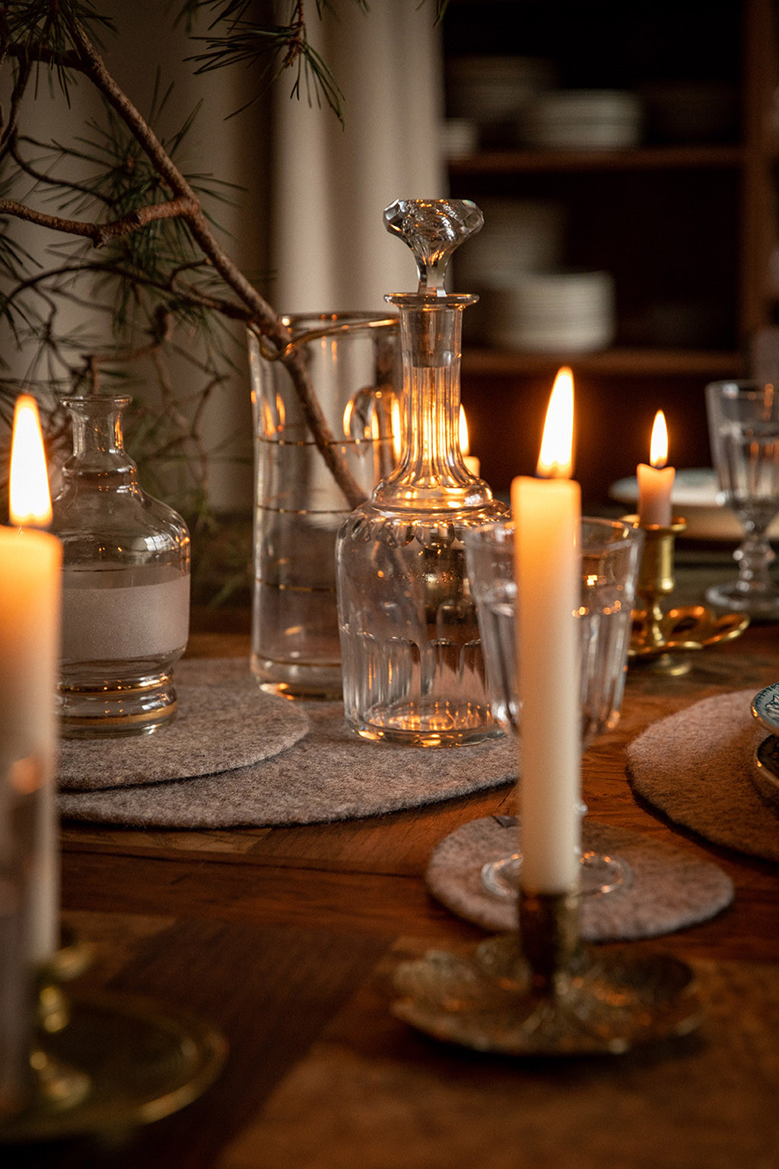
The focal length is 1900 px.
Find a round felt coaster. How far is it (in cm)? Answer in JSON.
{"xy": [305, 783], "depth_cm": 92.2}
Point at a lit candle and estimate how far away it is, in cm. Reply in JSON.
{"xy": [550, 656], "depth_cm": 66.8}
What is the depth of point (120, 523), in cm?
97.4
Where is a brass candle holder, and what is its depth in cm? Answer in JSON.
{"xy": [547, 990], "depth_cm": 68.3}
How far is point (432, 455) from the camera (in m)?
0.992
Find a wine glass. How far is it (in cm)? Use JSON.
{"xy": [595, 654], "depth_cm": 79.2}
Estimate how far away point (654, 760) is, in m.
0.947
